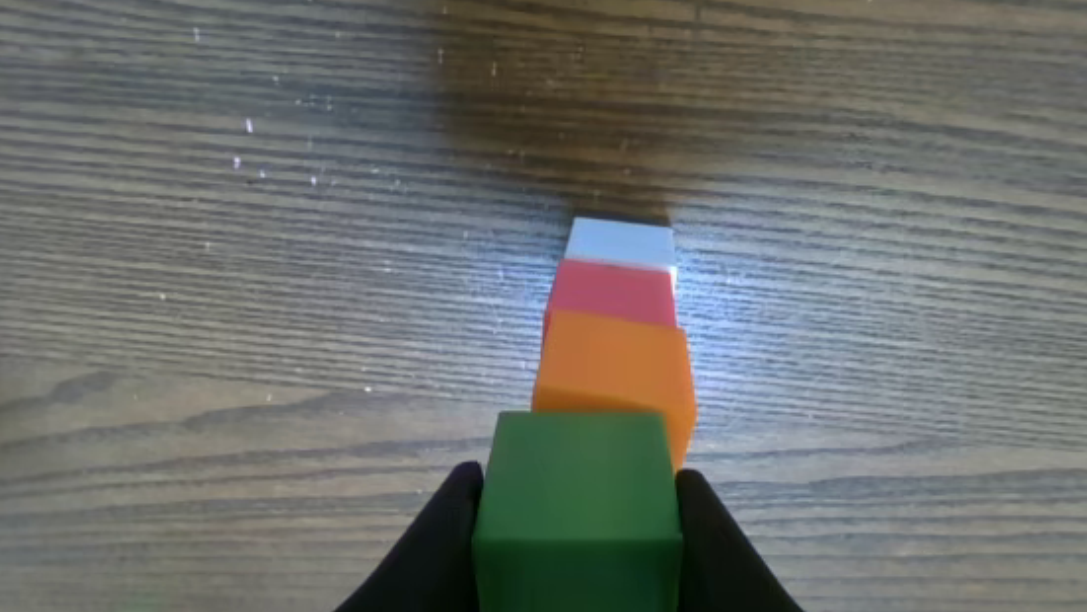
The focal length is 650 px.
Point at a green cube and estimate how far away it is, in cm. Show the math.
Position in the image: (577, 532)
Edge pixels: (474, 533), (679, 533)
Apparent span = 679 - 474 = 205 px
Real span ~ 2.5 cm
Distance = focal length * real span / apparent span = 650 * 2.5 / 205 = 7.9 cm
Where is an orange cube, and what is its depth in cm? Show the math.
Position in the image: (612, 360)
Edge pixels: (540, 371), (694, 402)
Apparent span = sqrt((694 - 540)**2 + (402 - 371)**2) = 157 px
Real span ~ 2.6 cm
Distance = focal length * real span / apparent span = 650 * 2.6 / 157 = 10.8 cm
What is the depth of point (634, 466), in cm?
8.9
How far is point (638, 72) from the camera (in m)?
0.153
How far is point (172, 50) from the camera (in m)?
0.157
